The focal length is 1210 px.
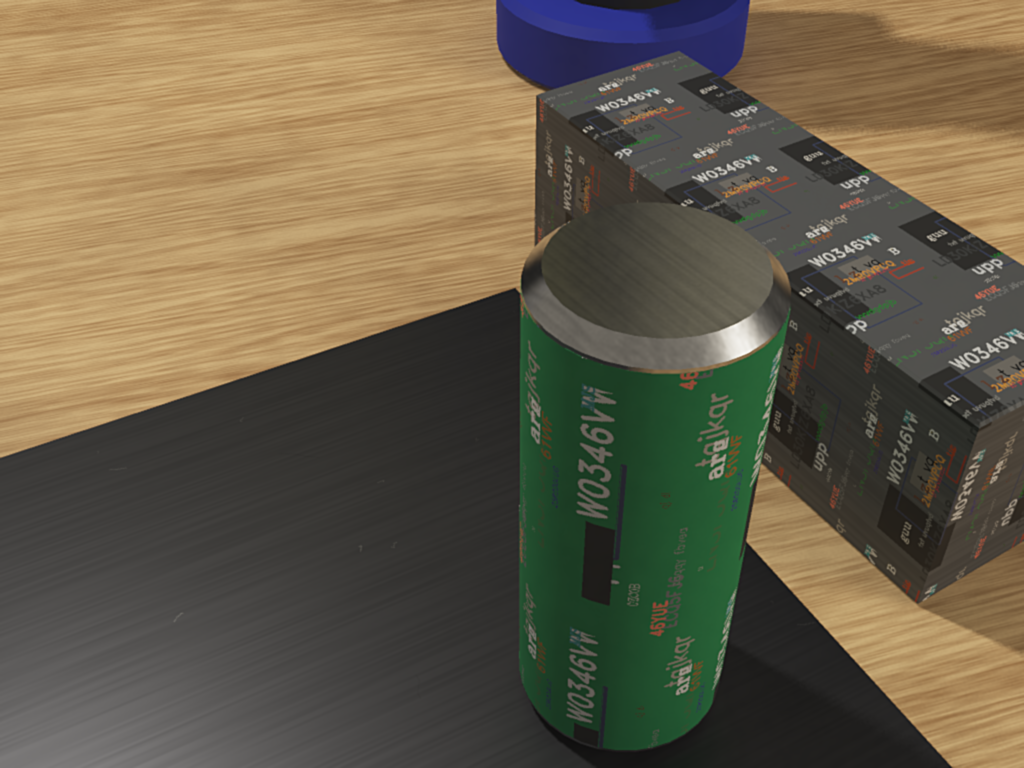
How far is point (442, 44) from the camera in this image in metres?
0.61

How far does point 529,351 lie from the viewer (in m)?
0.24

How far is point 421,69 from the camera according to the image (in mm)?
586

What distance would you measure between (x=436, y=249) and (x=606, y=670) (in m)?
0.23

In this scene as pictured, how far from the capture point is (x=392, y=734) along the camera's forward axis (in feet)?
1.02

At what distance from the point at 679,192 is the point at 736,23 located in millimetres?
221

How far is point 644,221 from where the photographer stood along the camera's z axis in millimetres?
247

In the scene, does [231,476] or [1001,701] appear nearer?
[1001,701]

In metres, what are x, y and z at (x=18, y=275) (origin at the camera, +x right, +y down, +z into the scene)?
(-0.188, -0.041, 0.460)

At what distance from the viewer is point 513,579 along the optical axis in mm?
348

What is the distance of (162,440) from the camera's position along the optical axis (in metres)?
0.39

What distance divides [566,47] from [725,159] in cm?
18.3

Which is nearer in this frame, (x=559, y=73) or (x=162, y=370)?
(x=162, y=370)

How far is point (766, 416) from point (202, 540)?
0.19 metres

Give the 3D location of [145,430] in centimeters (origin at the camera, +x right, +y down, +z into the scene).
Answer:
(-12.0, 1.5, 39.5)

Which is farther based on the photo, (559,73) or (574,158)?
(559,73)

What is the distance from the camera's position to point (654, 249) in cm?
23.9

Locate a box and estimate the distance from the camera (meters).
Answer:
[866,315], 0.328 meters
